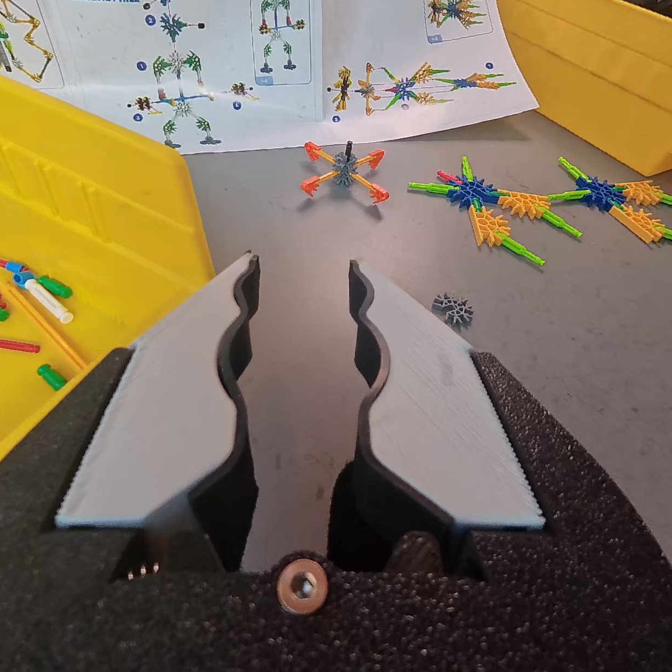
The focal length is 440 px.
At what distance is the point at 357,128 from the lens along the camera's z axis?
363mm

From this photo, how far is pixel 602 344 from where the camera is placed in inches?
9.98

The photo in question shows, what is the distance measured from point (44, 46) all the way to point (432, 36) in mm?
311

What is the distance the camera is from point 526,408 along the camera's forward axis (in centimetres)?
8.5

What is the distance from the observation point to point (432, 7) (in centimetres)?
37.2

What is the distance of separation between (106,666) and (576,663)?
0.049 m

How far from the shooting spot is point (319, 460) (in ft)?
0.621

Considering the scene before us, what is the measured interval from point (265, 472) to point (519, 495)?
0.130 m

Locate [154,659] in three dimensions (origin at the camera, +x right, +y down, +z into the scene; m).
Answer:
(-0.019, 0.034, 0.047)

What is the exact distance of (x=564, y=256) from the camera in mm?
298

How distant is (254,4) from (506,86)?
0.745 ft

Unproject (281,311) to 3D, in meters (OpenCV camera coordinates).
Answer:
(-0.030, -0.014, 0.235)

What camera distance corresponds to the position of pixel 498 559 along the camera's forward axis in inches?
2.46

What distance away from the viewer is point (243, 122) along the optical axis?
0.340 m

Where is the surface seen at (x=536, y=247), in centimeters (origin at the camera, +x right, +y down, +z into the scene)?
(13.3, -6.1, 29.9)

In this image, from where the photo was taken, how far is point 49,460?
0.229 feet

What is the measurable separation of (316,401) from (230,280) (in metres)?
0.101
